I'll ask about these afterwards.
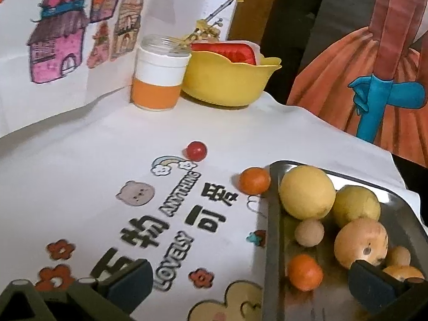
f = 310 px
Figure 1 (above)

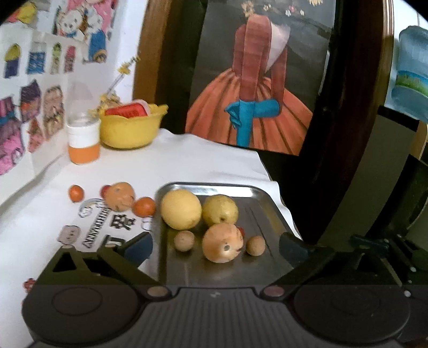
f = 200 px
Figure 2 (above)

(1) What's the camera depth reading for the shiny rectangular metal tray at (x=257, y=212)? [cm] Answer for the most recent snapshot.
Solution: 34.0 cm
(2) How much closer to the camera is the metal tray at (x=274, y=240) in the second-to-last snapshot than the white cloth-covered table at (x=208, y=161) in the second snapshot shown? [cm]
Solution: 24.1 cm
